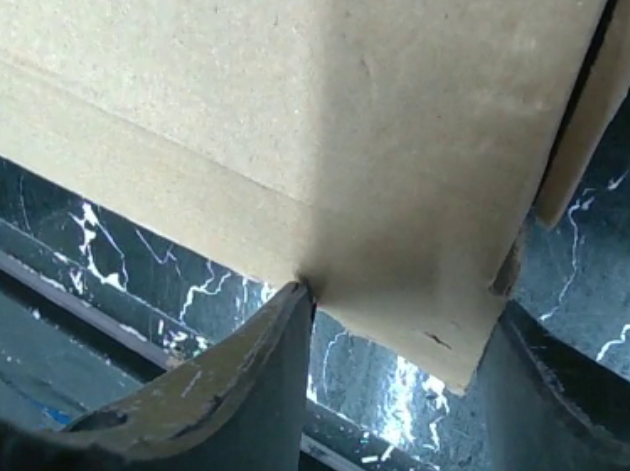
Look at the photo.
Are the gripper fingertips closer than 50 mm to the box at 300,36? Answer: Nope.
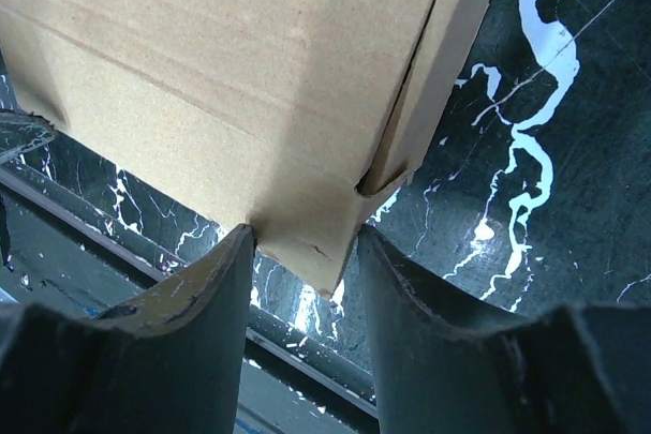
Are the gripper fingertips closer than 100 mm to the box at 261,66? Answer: Yep.
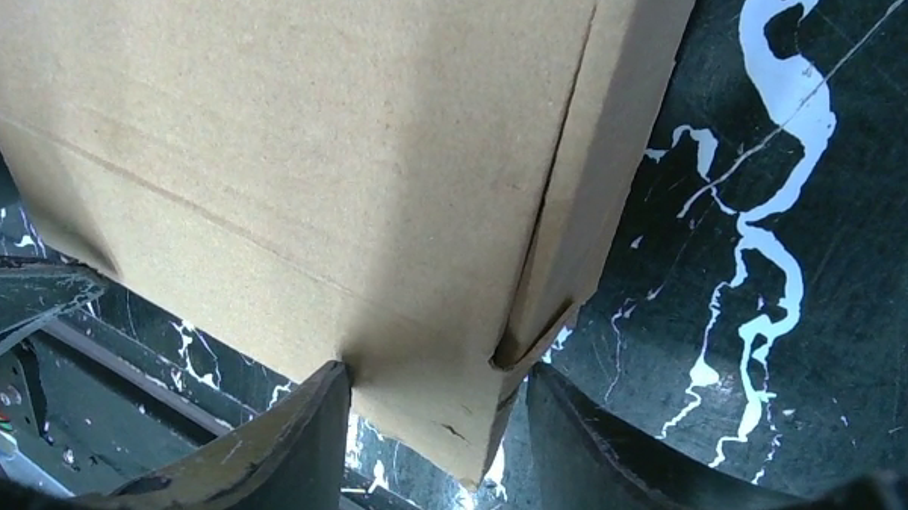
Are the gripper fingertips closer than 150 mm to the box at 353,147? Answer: Yep.
